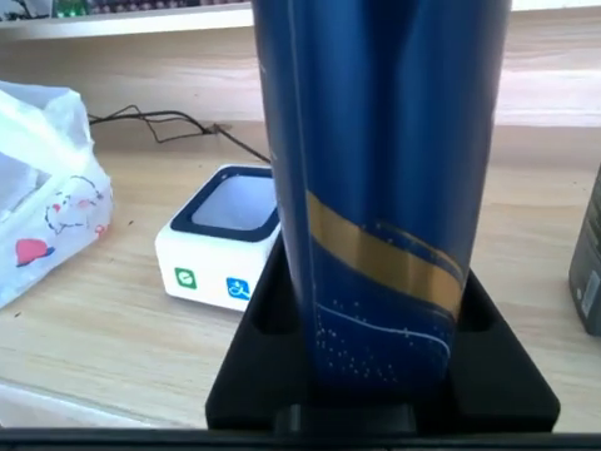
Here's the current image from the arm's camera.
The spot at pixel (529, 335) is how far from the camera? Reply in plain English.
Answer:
About 26.1 cm from the camera.
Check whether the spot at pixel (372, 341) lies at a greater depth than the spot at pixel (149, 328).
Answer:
No.
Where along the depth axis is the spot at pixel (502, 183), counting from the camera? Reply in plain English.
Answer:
It's about 41.8 cm away.
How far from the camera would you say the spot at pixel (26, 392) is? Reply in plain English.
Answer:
Maybe 28.4 cm.
